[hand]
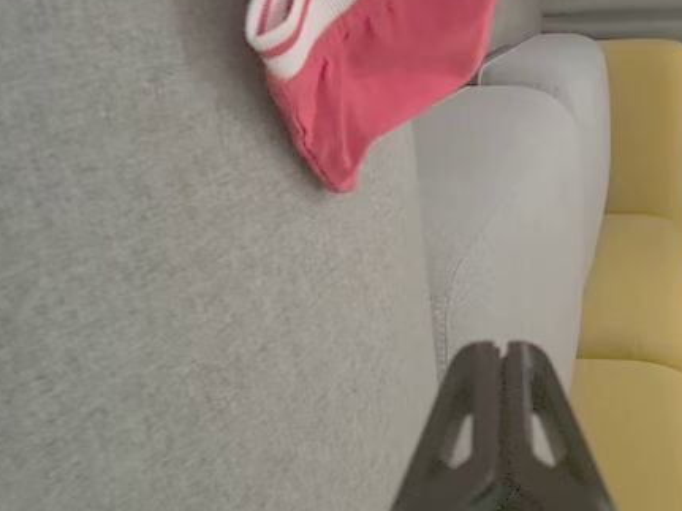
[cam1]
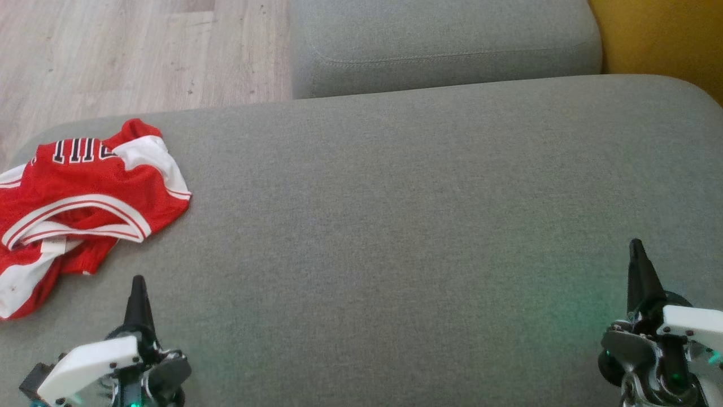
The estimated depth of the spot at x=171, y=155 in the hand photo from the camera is 18.9 cm.
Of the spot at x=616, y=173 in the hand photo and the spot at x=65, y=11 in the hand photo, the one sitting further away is the spot at x=616, y=173 in the hand photo.
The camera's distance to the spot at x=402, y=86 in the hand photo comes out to 24.3 cm.
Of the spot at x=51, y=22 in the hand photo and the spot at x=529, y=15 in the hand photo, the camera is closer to the spot at x=51, y=22 in the hand photo.
